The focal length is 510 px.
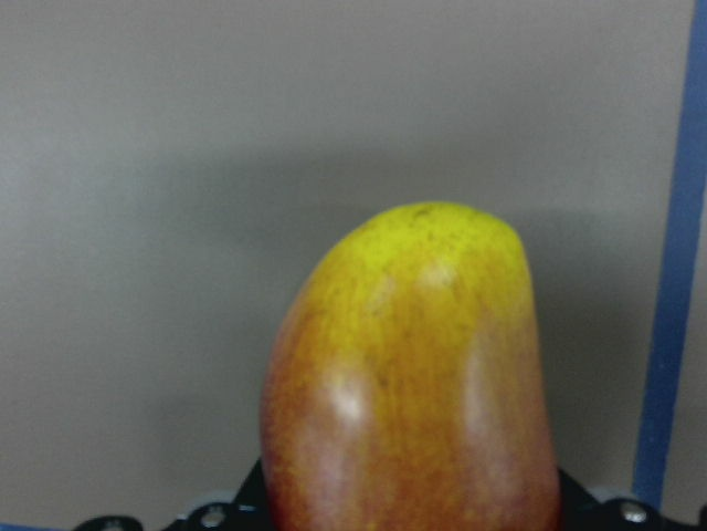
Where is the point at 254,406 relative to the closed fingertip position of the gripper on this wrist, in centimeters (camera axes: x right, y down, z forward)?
(-4.7, -1.0, 1.3)

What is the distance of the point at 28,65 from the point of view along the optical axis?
0.166m

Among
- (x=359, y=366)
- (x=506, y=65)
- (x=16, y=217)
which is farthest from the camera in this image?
(x=16, y=217)

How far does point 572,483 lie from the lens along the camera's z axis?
11.3 centimetres

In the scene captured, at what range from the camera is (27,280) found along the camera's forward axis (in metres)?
0.176

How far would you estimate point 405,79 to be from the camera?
0.509ft

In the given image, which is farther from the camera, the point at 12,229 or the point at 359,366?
the point at 12,229

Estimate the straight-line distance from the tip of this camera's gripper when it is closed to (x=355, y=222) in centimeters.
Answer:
7.3

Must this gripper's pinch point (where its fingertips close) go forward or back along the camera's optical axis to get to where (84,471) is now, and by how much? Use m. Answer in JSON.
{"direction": "forward", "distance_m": 0.022}

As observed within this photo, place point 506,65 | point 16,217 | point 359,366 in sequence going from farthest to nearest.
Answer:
point 16,217
point 506,65
point 359,366

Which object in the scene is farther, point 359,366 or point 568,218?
point 568,218

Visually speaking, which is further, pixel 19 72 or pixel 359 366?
pixel 19 72

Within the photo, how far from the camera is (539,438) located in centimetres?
11.8

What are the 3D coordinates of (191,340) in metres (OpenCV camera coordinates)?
(-0.055, 0.024, 0.172)

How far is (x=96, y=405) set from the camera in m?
0.179

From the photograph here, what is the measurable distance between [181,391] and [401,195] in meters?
0.099

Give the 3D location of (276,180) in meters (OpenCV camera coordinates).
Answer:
(-0.025, -0.028, 0.163)

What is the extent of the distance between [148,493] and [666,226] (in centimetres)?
19.2

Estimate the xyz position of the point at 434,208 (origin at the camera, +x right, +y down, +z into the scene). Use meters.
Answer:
(0.020, -0.015, 0.129)

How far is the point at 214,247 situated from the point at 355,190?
0.050m

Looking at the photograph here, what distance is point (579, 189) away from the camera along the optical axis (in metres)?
0.154

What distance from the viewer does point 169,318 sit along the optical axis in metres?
0.172

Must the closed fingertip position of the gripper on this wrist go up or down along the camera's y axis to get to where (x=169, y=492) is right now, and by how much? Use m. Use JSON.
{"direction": "down", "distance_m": 0.022}

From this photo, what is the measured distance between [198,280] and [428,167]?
83 mm

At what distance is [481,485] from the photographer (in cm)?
10.3

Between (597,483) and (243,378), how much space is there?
12.0 cm
